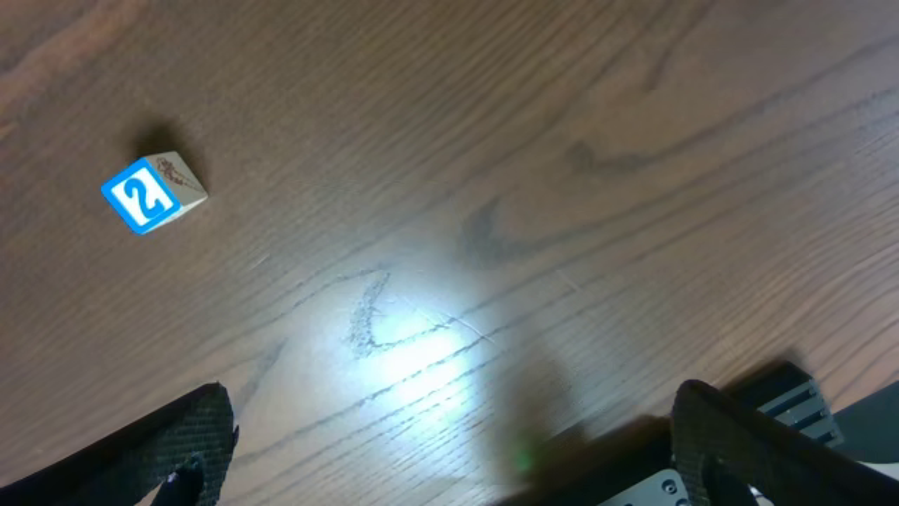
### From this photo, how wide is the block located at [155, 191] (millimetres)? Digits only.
41

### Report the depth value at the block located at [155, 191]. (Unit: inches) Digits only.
9

